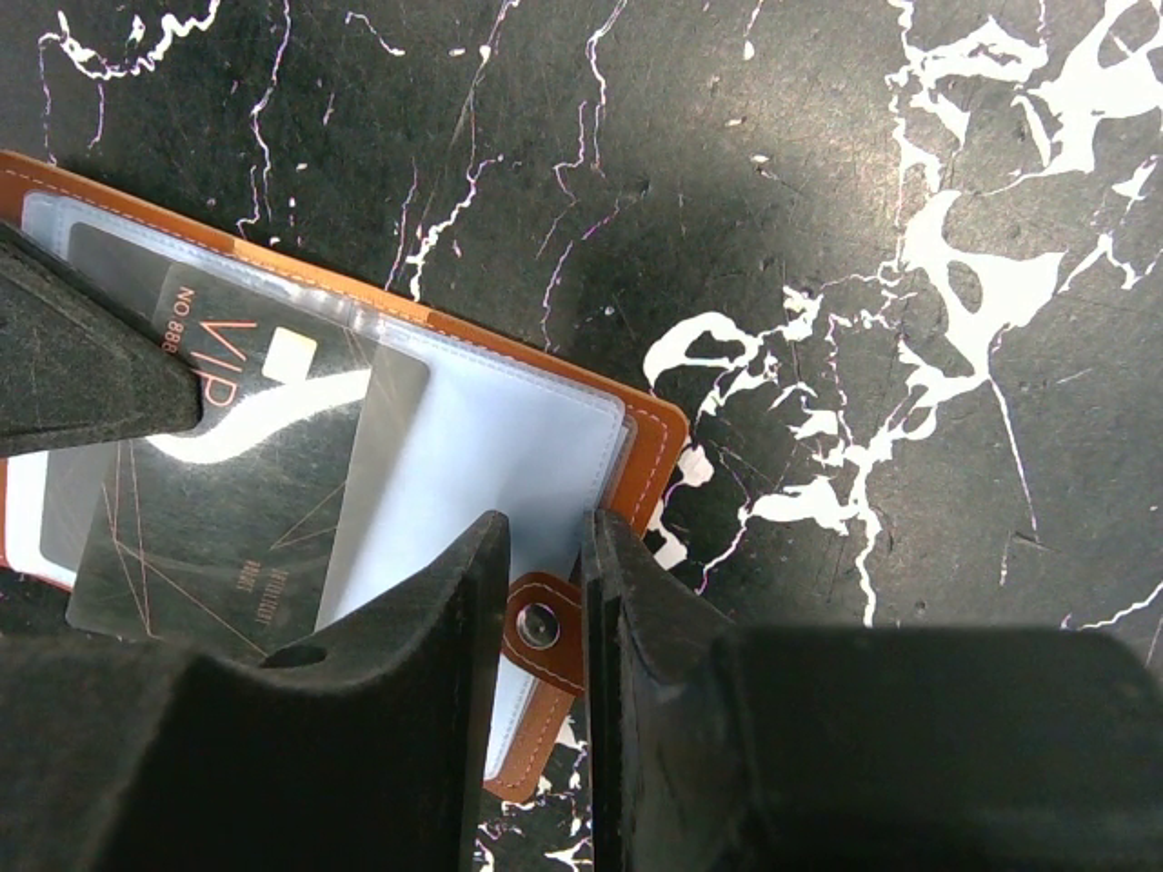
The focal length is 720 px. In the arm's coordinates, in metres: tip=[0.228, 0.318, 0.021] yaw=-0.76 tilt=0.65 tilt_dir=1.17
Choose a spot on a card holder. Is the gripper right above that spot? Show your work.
Card holder: at (542, 418)
Spot straight below the gripper: (544, 522)
Offset right in the picture ~ -0.001 m
Offset up in the picture ~ 0.021 m
Picture right, in the arm's axes = (cos(yaw), sin(yaw)) = (cos(-0.76), sin(-0.76)) = (0.725, -0.689)
Picture up, in the arm's axes = (-sin(yaw), cos(yaw)) = (0.689, 0.725)
Move = offset right * picture right + offset up * picture up = -0.001 * (0.725, -0.689) + 0.021 * (0.689, 0.725) = (0.014, 0.016) m
Target = tip + move = (0.228, 0.318) + (0.014, 0.016) = (0.242, 0.334) m
Distance to move = sqrt(0.014**2 + 0.016**2) = 0.021 m
Lined up (within 0.02 m)? 0.021 >= 0.02, so no
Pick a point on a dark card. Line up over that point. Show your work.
Dark card: at (211, 536)
Spot straight below the gripper: (544, 522)
Offset right in the picture ~ -0.078 m
Offset up in the picture ~ -0.009 m
Picture right, in the arm's axes = (cos(yaw), sin(yaw)) = (cos(-0.76), sin(-0.76)) = (0.725, -0.689)
Picture up, in the arm's axes = (-sin(yaw), cos(yaw)) = (0.689, 0.725)
Move = offset right * picture right + offset up * picture up = -0.078 * (0.725, -0.689) + (-0.009) * (0.689, 0.725) = (-0.063, 0.047) m
Target = tip + move = (0.228, 0.318) + (-0.063, 0.047) = (0.165, 0.365) m
Distance to move = sqrt((-0.063)**2 + 0.047**2) = 0.079 m
Lined up before the move (within 0.02 m)? 0.079 >= 0.02, so no
